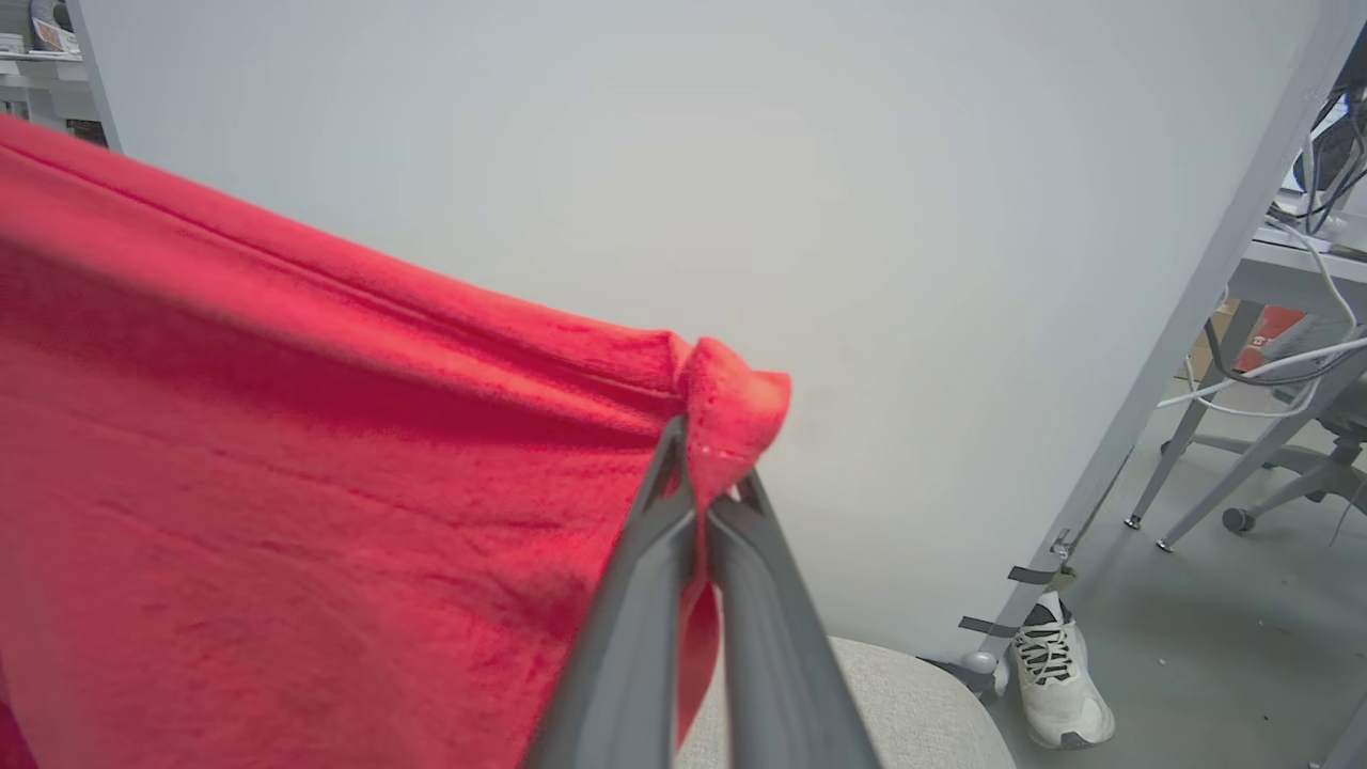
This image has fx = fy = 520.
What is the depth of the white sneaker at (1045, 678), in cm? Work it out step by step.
Real size ≈ 10.2 cm
Opposite edges: (1020, 688), (1086, 663)
Size in the image = sqrt((1086 - 1020)^2 + (688 - 663)^2) = 71 px
Distance from the camera = focal length * real size / size in the image = 520 * 10.2 / 71 = 74.7 cm
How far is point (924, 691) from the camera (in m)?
0.462
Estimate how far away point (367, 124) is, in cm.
52.9
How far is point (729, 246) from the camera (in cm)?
49.8
